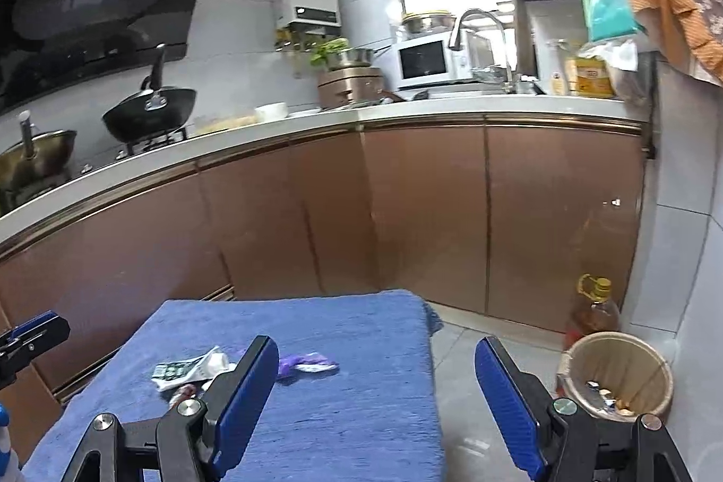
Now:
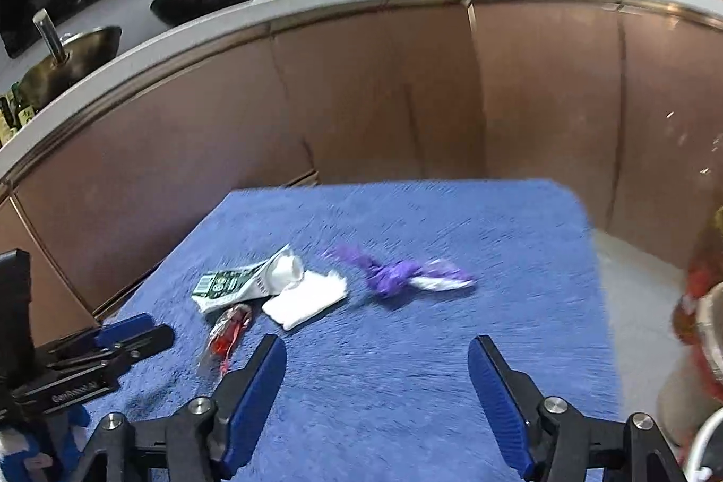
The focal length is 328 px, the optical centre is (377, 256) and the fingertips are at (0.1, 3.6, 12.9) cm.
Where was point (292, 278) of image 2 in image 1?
[222, 368]
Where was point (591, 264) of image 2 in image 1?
[420, 347]
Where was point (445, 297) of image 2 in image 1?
[319, 375]
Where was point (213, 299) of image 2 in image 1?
[168, 381]
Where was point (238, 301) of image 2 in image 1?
[186, 382]
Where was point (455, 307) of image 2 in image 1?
[325, 381]
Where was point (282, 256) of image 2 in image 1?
[214, 352]
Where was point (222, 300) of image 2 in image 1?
[174, 381]
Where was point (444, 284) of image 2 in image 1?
[318, 367]
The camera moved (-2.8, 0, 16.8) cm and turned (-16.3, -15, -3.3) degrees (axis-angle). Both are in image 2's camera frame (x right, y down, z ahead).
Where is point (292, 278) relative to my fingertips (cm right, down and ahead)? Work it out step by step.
Match in image 1: (222, 368)
Lens distortion: too large to triangulate
Estimated depth ≈ 30.9 cm
Right of the camera ≈ -8.2 cm
Down from the camera ≈ 2.1 cm
Offset = (right, down, depth) − fingertips = (-8.2, 2.1, 30.9) − (0.1, 3.6, 12.9) = (-8.3, -1.5, 18.0) cm
Between the fingers? no
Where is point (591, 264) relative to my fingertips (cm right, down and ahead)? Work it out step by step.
Match in image 1: (420, 347)
Lens distortion: too large to triangulate
Estimated depth ≈ 25.6 cm
Right of the camera ≈ 19.7 cm
Down from the camera ≈ 0.7 cm
Offset = (right, down, depth) − fingertips = (19.7, 0.7, 25.6) − (0.1, 3.6, 12.9) = (19.6, -2.9, 12.7) cm
Between the fingers? no
